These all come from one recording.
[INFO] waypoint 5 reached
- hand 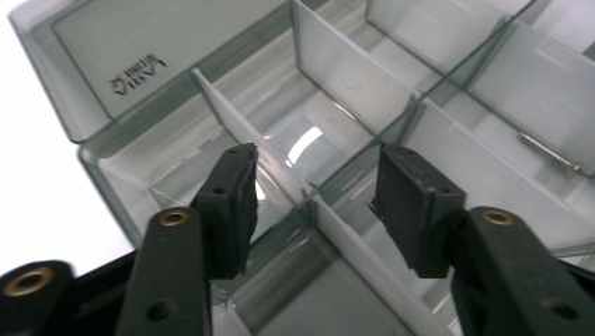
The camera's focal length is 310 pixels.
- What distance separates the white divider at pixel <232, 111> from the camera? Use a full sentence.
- From where the picture was taken, the white divider at pixel <232, 111> is about 11.1 cm away.
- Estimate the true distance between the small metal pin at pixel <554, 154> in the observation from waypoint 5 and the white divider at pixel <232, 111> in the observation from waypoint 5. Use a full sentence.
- The actual distance between the small metal pin at pixel <554, 154> in the observation from waypoint 5 and the white divider at pixel <232, 111> in the observation from waypoint 5 is close to 13.5 cm.
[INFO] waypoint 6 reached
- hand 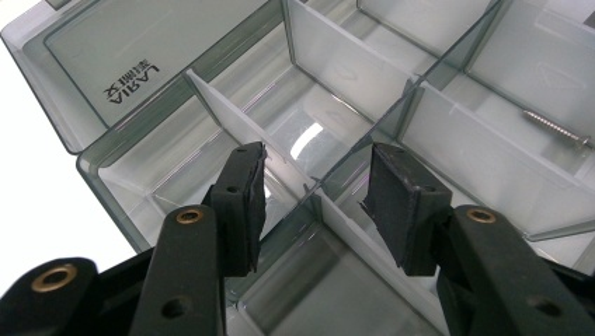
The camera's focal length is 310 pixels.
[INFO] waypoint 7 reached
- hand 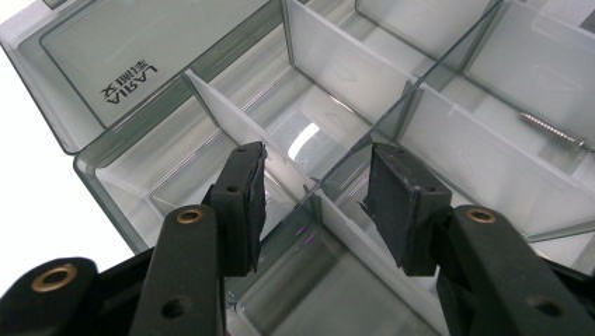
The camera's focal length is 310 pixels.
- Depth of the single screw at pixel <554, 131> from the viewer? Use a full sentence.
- In this image, the depth of the single screw at pixel <554, 131> is roughly 12.7 cm.
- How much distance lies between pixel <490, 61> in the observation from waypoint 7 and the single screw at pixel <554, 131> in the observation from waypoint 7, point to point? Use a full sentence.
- From pixel <490, 61> in the observation from waypoint 7 to the single screw at pixel <554, 131> in the observation from waypoint 7 it is 4.0 cm.
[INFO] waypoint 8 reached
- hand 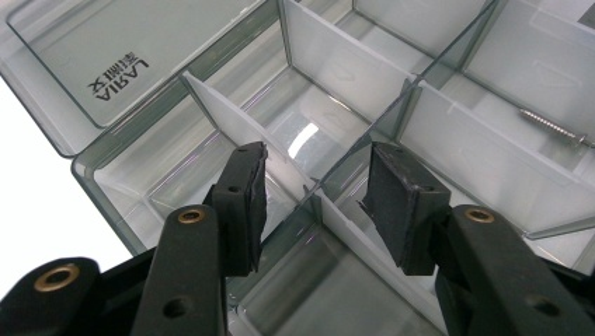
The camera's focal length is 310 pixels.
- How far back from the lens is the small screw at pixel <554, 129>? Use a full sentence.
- The depth at the small screw at pixel <554, 129> is 12.7 cm.
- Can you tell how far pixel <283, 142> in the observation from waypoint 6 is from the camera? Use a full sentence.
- The distance between the lens and pixel <283, 142> in the observation from waypoint 6 is 13.9 cm.
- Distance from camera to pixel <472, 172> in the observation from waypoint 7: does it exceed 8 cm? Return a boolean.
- true
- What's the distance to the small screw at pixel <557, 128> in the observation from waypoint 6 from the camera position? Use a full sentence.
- The depth at the small screw at pixel <557, 128> in the observation from waypoint 6 is 12.6 cm.
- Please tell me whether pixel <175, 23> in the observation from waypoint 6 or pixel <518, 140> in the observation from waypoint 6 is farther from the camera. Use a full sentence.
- Comparing pixel <518, 140> in the observation from waypoint 6 and pixel <175, 23> in the observation from waypoint 6, the more distant object is pixel <175, 23> in the observation from waypoint 6.
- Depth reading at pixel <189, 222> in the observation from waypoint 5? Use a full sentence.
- Along the camera's viewing axis, pixel <189, 222> in the observation from waypoint 5 is 6.4 cm out.
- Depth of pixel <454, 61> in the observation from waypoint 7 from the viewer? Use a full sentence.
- Pixel <454, 61> in the observation from waypoint 7 appears at a camera distance of 11.4 cm.
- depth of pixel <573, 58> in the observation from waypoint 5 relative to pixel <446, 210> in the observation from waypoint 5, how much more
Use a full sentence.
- Subtracting the depth of pixel <446, 210> in the observation from waypoint 5 from that of pixel <573, 58> in the observation from waypoint 5 gives 3.4 cm.
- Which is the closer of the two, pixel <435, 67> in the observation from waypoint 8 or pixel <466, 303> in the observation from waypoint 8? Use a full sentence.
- Of pixel <466, 303> in the observation from waypoint 8 and pixel <435, 67> in the observation from waypoint 8, the one nearer the lens is pixel <466, 303> in the observation from waypoint 8.
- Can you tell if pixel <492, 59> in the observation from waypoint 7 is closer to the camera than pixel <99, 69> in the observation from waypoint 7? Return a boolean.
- true
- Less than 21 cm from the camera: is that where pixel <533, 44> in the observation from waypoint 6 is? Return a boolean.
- true
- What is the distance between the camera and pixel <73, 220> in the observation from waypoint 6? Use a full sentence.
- Pixel <73, 220> in the observation from waypoint 6 has a depth from the camera of 13.8 cm.
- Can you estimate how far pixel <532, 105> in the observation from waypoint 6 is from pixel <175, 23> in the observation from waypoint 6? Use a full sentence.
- Measured in 3D, the distance from pixel <175, 23> in the observation from waypoint 6 to pixel <532, 105> in the observation from waypoint 6 is 18.4 cm.
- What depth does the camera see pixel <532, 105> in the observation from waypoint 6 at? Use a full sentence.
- The image puts pixel <532, 105> in the observation from waypoint 6 at a depth of 12.7 cm.
